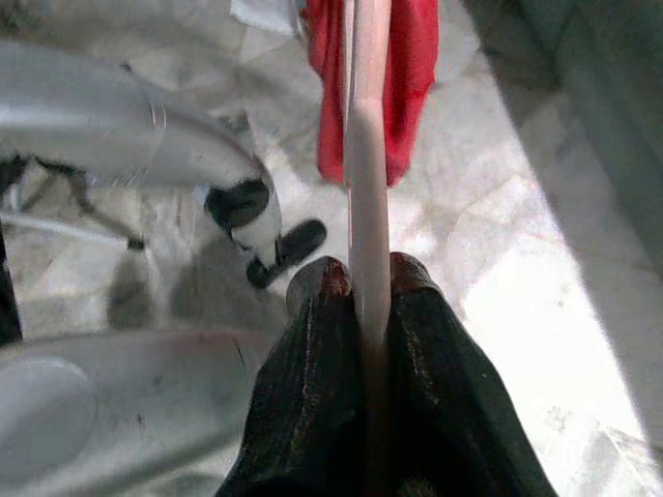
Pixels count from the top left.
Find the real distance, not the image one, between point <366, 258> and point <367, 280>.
My estimate is 0.4 cm.
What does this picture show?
A dark two-fingered gripper reaches along a pale pink bar over a light stone-patterned floor, with a red cloth ahead and grey tubular parts on the left.
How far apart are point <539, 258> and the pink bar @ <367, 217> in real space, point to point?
About 79.0 cm, straight-line.
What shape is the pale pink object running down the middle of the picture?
Long, thin and straight
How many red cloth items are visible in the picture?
There is one red cloth item.
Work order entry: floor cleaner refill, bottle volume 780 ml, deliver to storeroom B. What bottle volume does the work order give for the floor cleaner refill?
780 ml
